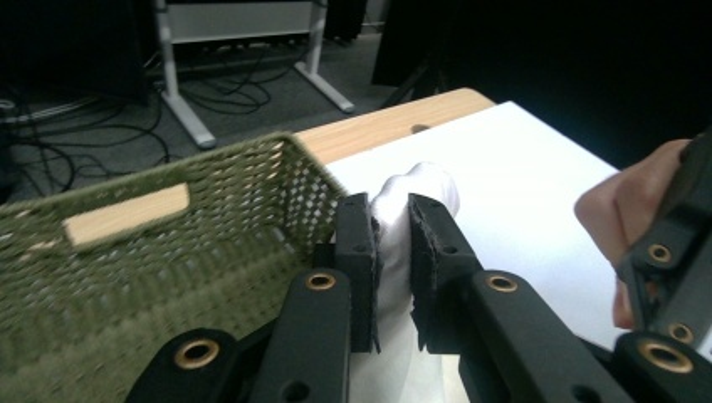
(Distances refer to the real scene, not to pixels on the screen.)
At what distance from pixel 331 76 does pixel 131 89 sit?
112.5cm

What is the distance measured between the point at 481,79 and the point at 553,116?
1.404 feet

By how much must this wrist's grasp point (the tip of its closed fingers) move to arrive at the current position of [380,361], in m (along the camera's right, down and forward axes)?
(-0.003, 0.033, -0.022)

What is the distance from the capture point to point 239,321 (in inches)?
12.07

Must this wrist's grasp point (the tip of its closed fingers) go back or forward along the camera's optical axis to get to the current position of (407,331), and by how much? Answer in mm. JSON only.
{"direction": "back", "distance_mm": 19}

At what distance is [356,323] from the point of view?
0.079 metres

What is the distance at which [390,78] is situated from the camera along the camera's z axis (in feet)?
6.190

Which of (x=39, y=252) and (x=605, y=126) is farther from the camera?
(x=605, y=126)

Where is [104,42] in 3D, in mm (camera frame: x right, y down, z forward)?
(-842, -533, 1210)

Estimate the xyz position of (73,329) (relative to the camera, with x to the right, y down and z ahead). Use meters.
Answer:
(-0.216, 0.098, 0.276)

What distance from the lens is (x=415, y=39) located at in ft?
5.769

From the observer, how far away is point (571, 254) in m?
0.445

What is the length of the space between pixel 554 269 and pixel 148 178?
16.60 inches

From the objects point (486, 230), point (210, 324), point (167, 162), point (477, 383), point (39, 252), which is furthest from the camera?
point (167, 162)

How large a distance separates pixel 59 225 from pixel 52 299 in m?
0.082

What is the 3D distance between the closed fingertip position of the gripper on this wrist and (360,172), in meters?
0.380

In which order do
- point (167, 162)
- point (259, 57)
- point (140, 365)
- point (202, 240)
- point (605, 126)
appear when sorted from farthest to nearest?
point (259, 57) → point (167, 162) → point (605, 126) → point (202, 240) → point (140, 365)

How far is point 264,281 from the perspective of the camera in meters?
0.337

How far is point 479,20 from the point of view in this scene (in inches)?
64.67

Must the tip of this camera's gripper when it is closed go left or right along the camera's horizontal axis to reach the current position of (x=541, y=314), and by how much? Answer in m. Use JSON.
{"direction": "right", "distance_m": 0.021}

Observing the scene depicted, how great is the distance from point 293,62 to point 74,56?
1.128 metres

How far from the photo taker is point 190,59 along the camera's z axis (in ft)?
6.348

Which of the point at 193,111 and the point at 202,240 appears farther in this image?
the point at 193,111

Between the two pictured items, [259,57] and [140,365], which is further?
[259,57]

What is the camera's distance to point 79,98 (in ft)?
5.021

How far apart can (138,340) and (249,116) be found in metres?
1.540

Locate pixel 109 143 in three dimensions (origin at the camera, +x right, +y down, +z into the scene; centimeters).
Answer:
(-96.0, -22.8, 141.1)
